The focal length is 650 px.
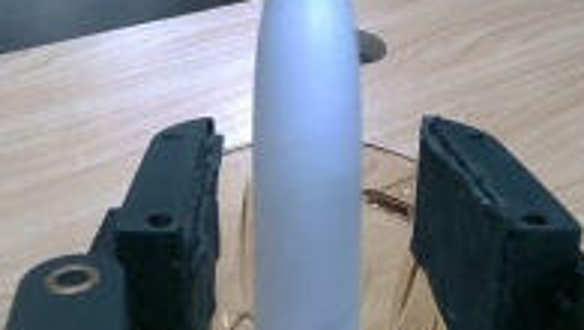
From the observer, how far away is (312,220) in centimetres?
10.1

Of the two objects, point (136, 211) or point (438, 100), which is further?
point (438, 100)

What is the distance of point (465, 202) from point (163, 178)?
0.131 ft

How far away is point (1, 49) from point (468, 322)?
1.59 metres

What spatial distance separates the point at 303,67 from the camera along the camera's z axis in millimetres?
100

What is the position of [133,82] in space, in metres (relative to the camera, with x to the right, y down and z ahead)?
(-0.089, -0.046, 0.359)

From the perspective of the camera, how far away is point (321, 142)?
0.10 meters

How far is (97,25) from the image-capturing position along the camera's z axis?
161.4 centimetres

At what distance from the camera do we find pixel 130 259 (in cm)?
7.2

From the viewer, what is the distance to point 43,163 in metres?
0.30

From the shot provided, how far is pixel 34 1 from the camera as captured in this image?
1.69m

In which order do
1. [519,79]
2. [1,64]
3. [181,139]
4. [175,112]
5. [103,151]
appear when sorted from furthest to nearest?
[519,79], [1,64], [175,112], [103,151], [181,139]

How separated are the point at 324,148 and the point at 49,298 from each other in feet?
0.16

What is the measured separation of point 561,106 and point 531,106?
0.058 feet

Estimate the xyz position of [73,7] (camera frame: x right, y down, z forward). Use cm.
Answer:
(-58.4, -41.9, 168.2)

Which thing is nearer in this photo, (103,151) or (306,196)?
(306,196)

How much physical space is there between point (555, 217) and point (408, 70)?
1.067 feet

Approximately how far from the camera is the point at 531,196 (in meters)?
0.08

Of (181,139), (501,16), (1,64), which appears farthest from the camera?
(501,16)

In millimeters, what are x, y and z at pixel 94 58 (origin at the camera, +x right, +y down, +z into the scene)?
(-117, -63, 375)

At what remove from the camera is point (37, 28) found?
61.74 inches

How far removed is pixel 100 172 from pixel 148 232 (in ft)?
0.77
